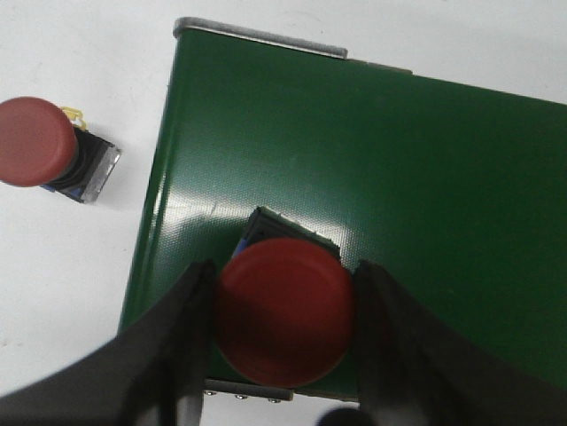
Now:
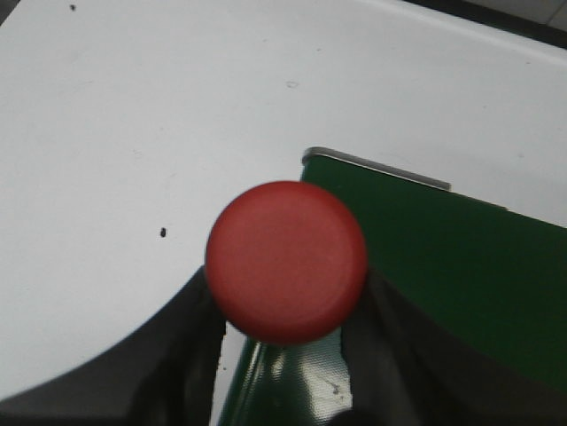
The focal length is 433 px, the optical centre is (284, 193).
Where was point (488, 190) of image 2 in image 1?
[406, 45]
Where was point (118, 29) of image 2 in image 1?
out of view
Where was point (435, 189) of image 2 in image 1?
[329, 57]
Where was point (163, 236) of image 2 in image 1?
hidden
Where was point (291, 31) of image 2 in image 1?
out of view
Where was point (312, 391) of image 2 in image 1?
hidden
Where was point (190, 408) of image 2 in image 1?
on the gripper
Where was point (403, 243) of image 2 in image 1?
[293, 125]
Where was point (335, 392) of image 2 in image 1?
hidden
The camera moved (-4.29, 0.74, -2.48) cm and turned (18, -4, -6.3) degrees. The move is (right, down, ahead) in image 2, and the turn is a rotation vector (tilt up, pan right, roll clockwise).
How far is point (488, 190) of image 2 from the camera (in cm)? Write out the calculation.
Same point in image 1: (406, 45)
Lens distortion: small
Without the rotation = (406, 45) rotated by (-18, 4, 6.3) degrees = (440, 200)
Disparity in x = 440 - 488 = -48 px
Pixels from centre = 440 - 284 = 156 px
Depth = (focal length * move right - pixels from centre * move ahead) / disparity = (433 * (-4.29) - 156 * (-2.48)) / (-48) = (-1857.57 - (-386.88)) / (-48) = -1470.69 / (-48) = 30.6 cm
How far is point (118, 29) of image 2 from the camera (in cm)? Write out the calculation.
Same point in image 1: out of view, so can't triangulate
Estimated depth ~ 35.0 cm
